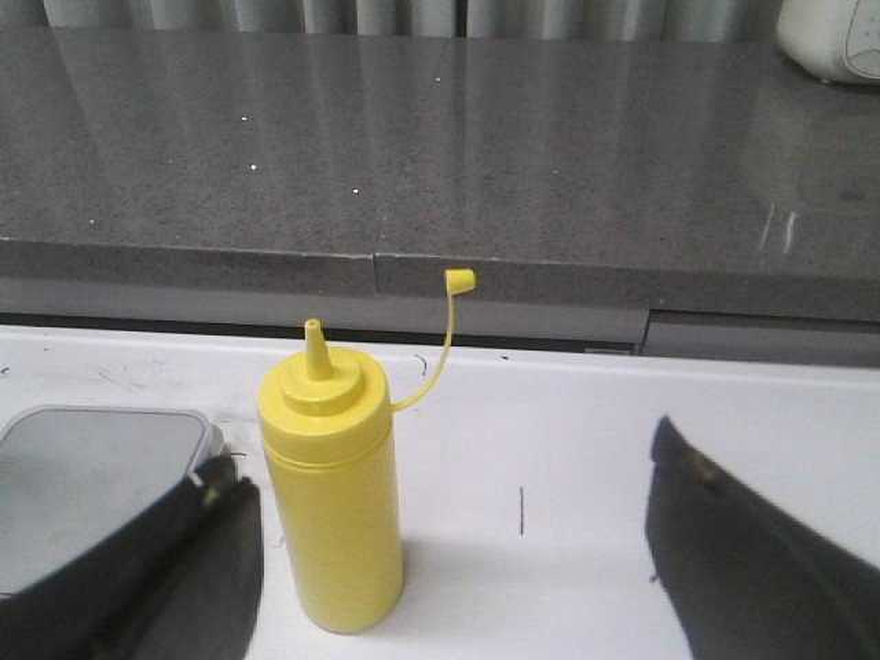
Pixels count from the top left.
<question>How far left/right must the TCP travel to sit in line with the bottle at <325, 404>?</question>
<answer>Estimate: 52 millimetres left.</answer>
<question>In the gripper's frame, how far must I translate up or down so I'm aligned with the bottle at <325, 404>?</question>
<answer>Go 67 millimetres down.</answer>
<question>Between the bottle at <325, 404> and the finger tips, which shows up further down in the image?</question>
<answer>The finger tips are further down in the image.</answer>
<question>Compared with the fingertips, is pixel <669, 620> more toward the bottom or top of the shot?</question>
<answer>Pixel <669, 620> is closer to the bottom edge than the fingertips.</answer>
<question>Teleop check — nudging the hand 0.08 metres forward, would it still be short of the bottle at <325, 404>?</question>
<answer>yep</answer>
